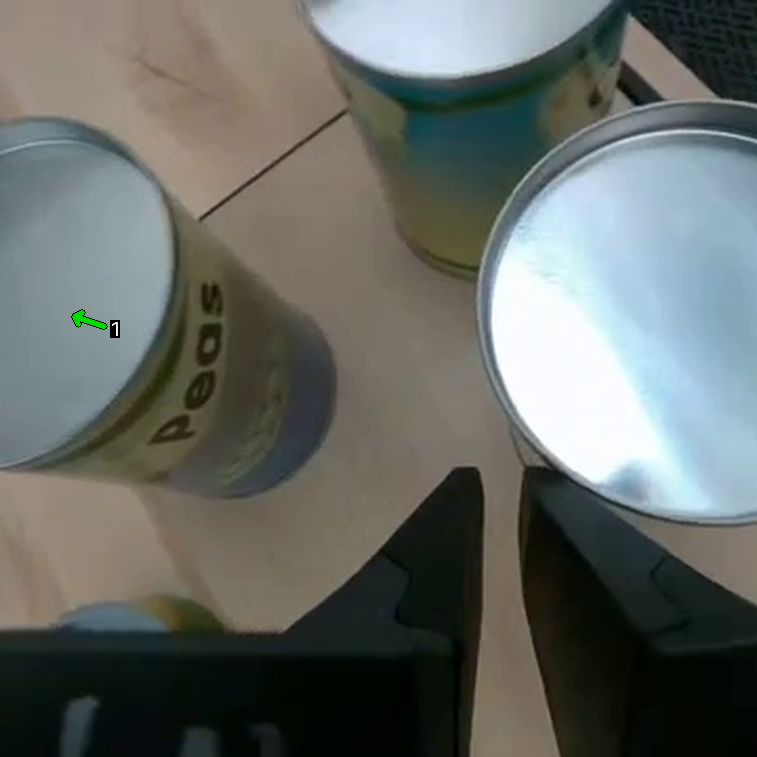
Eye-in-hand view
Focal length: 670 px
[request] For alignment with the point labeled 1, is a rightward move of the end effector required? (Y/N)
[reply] N
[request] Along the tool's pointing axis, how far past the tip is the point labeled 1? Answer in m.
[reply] Roughly 0.015m
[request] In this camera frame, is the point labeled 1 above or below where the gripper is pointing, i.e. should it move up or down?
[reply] Up
